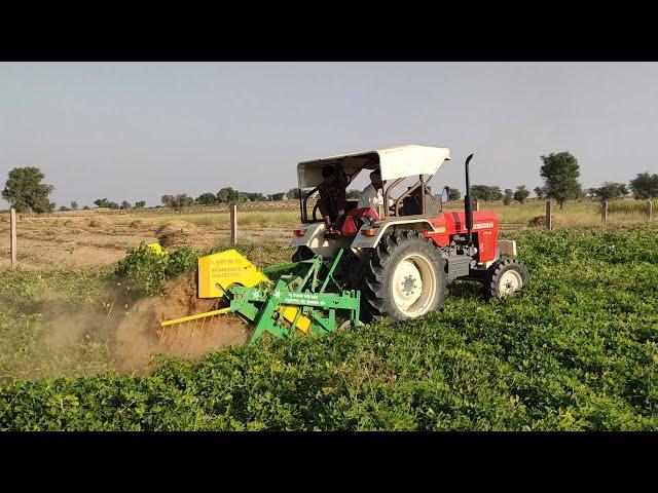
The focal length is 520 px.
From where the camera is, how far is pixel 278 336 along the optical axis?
17.8ft

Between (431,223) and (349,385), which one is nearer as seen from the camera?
(349,385)

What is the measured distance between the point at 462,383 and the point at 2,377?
3880 mm

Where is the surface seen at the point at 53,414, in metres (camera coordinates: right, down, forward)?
(-1.78, 1.09, 3.38)

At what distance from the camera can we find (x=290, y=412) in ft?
12.1

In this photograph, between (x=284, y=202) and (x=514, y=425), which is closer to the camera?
(x=514, y=425)

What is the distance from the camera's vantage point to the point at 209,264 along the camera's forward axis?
5.34 m

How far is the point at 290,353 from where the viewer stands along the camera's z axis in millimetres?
4984

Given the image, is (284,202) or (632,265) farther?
(284,202)

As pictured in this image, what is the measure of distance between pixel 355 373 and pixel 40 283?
6596mm

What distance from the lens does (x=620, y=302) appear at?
6906 mm

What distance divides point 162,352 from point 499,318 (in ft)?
12.4

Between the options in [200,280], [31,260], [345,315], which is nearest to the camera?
[200,280]

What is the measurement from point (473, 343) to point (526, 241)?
9.00 metres

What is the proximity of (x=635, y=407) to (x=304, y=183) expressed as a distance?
5.10 meters

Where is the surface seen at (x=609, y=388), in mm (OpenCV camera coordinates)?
(2237, 1137, 4160)

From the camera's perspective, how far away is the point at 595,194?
66.8m

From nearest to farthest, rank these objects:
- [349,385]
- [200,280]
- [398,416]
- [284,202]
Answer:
[398,416], [349,385], [200,280], [284,202]

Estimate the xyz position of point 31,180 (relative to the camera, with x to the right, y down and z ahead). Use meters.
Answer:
(-26.61, -5.93, 46.56)

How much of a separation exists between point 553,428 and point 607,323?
9.91 feet

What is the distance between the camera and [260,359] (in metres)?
4.63

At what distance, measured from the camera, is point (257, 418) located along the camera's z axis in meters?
3.61

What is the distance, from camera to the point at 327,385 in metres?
4.10
